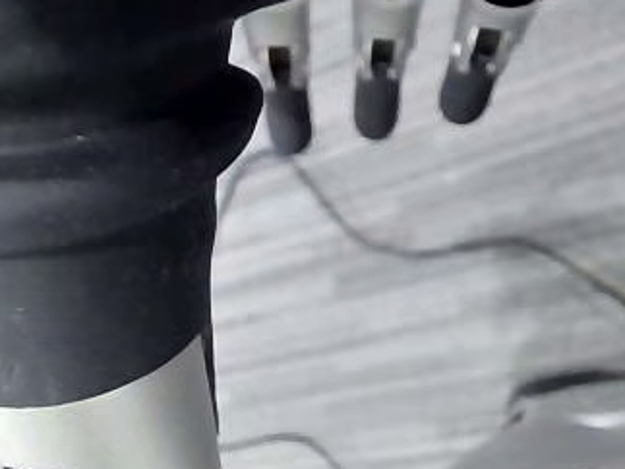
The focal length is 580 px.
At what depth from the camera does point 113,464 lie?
2.93 inches

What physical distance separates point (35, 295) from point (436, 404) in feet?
1.993

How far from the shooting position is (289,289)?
0.738 meters

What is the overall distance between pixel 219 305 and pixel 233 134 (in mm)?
742

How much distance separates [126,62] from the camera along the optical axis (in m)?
0.054

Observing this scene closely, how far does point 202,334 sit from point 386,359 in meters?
0.600

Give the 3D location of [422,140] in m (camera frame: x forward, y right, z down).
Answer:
(0.655, 0.127, -0.108)

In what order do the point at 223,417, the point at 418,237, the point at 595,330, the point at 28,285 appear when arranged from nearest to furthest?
the point at 28,285 → the point at 595,330 → the point at 418,237 → the point at 223,417

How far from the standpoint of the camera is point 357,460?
668 mm

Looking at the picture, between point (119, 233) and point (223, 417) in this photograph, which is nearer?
point (119, 233)

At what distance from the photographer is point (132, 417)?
2.90 inches

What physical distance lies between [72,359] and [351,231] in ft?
2.075

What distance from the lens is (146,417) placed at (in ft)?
0.245

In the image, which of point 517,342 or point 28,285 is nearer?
point 28,285

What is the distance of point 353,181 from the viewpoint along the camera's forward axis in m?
0.700

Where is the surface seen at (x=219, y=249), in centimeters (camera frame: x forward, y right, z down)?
(80.3, -12.1, 1.9)

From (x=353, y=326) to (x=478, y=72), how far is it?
53.9 cm

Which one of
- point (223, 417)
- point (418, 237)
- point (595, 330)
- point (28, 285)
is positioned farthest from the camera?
point (223, 417)

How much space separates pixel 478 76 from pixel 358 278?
0.523 m

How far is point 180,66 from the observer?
60 mm

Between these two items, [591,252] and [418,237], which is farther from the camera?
[418,237]

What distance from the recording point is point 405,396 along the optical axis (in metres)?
0.642

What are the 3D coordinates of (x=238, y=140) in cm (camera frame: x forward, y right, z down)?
(7.1, -0.8, -1.1)
